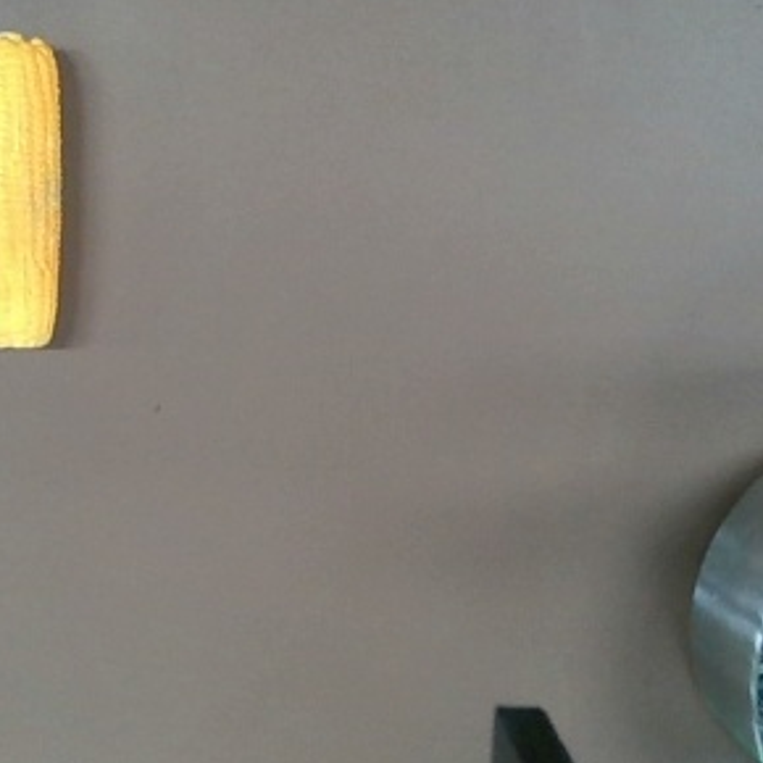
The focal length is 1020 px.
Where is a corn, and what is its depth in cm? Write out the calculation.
Pixel: (3, 72)
Opposite edges: (6, 32), (6, 345)
Span in the image = 345 − 32 = 313 px
Physical span ≈ 15.2 cm
Depth = focal length × physical span / span in the image = 1020 × 15.2 / 313 = 49.5 cm
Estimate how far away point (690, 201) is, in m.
0.54
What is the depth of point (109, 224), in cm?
54.2
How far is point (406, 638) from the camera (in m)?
0.59
